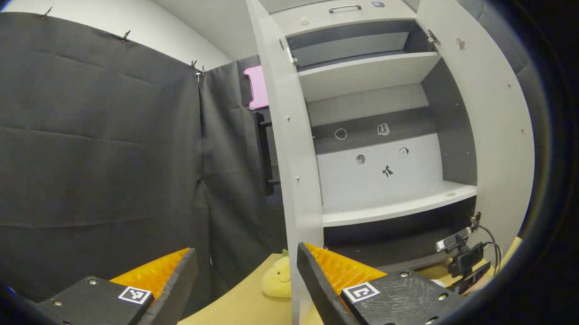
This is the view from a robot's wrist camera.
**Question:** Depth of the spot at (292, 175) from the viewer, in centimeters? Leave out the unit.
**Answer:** 27.3

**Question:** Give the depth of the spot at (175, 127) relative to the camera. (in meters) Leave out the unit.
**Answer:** 1.007

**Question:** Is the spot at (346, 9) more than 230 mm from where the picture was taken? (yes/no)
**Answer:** Yes

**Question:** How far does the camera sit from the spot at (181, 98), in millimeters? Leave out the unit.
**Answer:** 1096

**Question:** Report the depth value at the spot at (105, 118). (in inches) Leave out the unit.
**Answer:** 23.9

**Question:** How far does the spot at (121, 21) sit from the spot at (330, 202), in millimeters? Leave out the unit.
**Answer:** 1854

